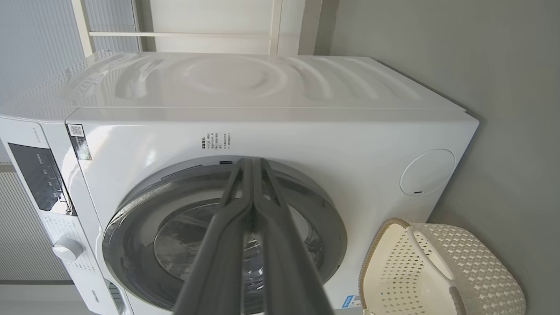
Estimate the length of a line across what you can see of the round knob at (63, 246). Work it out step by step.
Physical size ≈ 5.0 cm
Edge pixels: (56, 241), (77, 257)
Size in pixels = √((77 - 56)² + (257 - 241)²) = 26 px
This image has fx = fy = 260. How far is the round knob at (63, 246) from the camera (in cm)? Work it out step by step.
Distance from the camera = focal length × physical size / size in pixels = 260 × 5.0 / 26 = 50.0 cm
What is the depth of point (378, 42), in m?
0.737
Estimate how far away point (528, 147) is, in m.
0.364
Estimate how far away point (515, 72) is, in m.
0.379
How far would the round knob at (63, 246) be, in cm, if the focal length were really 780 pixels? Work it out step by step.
Distance from the camera = focal length × physical size / size in pixels = 780 × 5.0 / 26 = 150.0 cm
